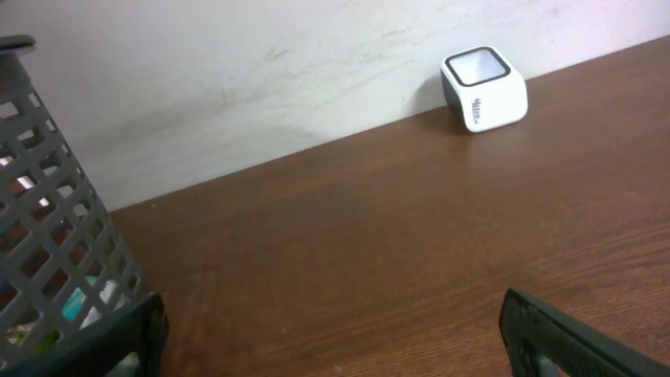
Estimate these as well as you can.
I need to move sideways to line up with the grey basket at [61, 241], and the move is 0.224 metres left.
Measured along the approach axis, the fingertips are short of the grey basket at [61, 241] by 0.157 metres.
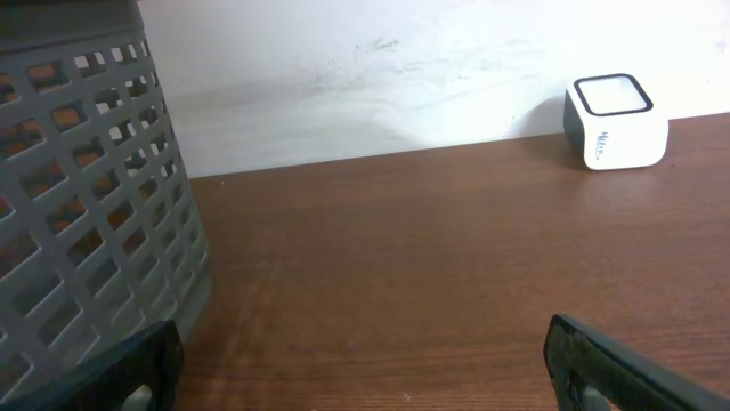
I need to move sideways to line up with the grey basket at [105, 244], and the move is 0.164 metres left.
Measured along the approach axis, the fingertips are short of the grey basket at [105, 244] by 0.125 metres.
